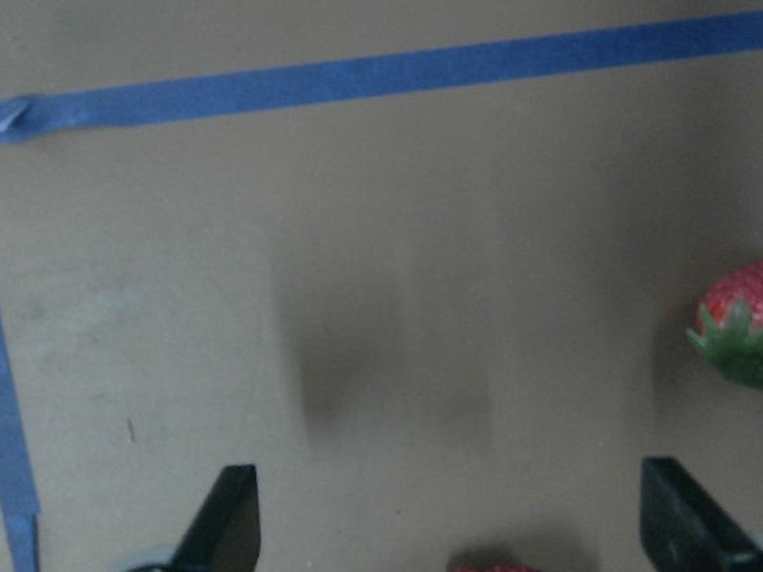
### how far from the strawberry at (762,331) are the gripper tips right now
3.3in

